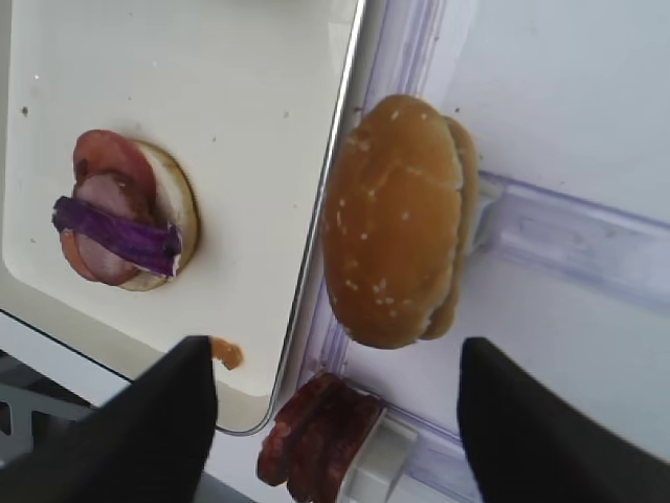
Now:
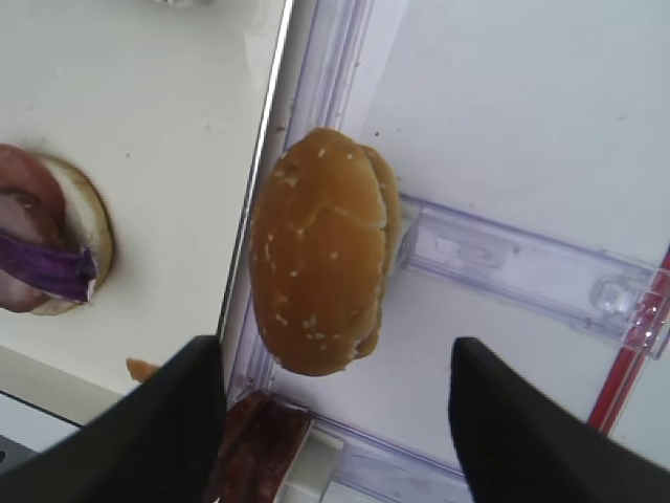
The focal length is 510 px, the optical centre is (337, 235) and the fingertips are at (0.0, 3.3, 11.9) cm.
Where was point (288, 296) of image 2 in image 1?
[358, 261]
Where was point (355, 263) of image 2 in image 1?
[427, 224]
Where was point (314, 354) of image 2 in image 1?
[384, 321]
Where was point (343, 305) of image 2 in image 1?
[415, 268]
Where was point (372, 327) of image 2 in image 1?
[445, 295]
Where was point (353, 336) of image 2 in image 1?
[425, 303]
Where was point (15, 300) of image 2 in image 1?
[110, 273]
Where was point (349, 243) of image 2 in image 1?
[421, 203]
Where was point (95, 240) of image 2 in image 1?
[182, 219]
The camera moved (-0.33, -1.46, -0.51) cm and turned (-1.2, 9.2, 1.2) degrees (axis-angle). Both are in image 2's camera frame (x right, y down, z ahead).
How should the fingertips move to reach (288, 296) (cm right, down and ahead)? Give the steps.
Same point in image 1: (358, 261)
Lens distortion: small
With the camera's turn undone = (358, 261) rotated by (1.2, -9.2, -1.2) degrees = (276, 251)
Disparity in y = 251 - 296 = -45 px
Pixels from centre = 251 - 235 = 16 px
Depth = (focal length * move down - pixels from centre * move ahead) / disparity = (510 * (-1.46) - 16 * (-0.51)) / (-45) = (-744.6 - (-8.16)) / (-45) = -736.44 / (-45) = 16.4 cm
Right of the camera = (x - centre x) * depth / focal length = (288 - 337) * 16.4 / 510 = -1.6 cm
Down from the camera = (y - centre y) * depth / focal length = (296 - 235) * 16.4 / 510 = 2.0 cm
Offset = (right, down, depth) - fingertips = (-1.6, 2.0, 16.4) - (0.0, 3.3, 11.9) = (-1.6, -1.3, 4.5) cm
Would the fingertips close on that exact spot? no
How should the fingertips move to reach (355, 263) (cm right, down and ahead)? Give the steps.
Same point in image 1: (427, 224)
Lens distortion: small
With the camera's turn undone = (427, 224) rotated by (1.2, -9.2, -1.2) degrees = (344, 213)
Disparity in y = 213 - 263 = -50 px
Pixels from centre = 213 - 235 = -22 px
Depth = (focal length * move down - pixels from centre * move ahead) / disparity = (510 * (-1.46) - (-22) * (-0.51)) / (-50) = (-744.6 - 11.22) / (-50) = -755.82 / (-50) = 15.1 cm
Right of the camera = (x - centre x) * depth / focal length = (355 - 337) * 15.1 / 510 = 0.5 cm
Down from the camera = (y - centre y) * depth / focal length = (263 - 235) * 15.1 / 510 = 0.8 cm
Offset = (right, down, depth) - fingertips = (0.5, 0.8, 15.1) - (0.0, 3.3, 11.9) = (0.5, -2.5, 3.2) cm
Would the fingertips close on that exact spot? no
